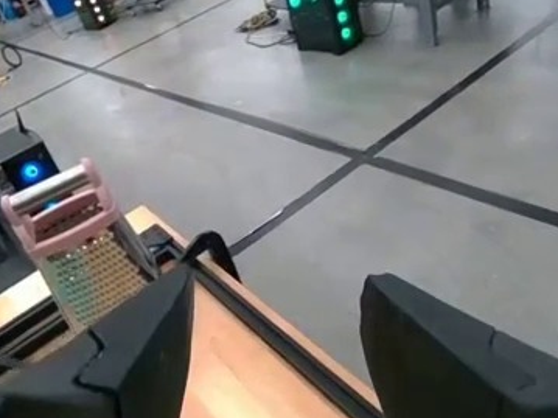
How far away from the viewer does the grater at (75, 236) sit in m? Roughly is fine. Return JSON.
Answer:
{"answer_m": 0.5}
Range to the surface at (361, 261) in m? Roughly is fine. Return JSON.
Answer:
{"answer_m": 1.9}
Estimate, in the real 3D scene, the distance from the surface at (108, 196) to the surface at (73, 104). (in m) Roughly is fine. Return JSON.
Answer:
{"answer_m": 3.9}
